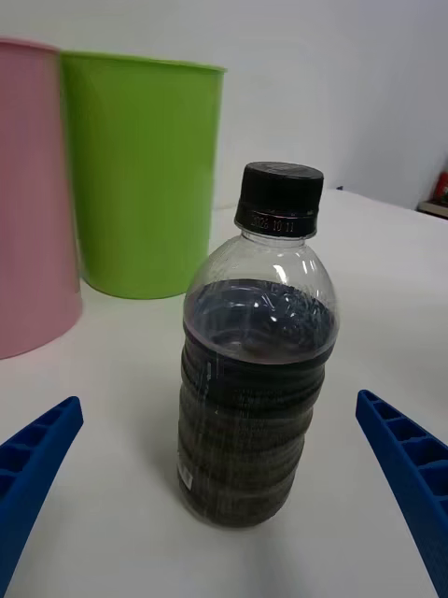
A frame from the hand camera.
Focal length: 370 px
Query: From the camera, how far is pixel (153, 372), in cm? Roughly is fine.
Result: 30 centimeters
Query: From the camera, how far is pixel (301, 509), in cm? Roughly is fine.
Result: 21 centimeters
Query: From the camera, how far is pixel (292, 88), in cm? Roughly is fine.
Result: 67 centimeters
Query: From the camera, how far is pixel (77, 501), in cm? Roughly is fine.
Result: 21 centimeters
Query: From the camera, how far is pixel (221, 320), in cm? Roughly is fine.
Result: 14 centimeters
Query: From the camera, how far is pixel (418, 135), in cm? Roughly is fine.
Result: 110 centimeters
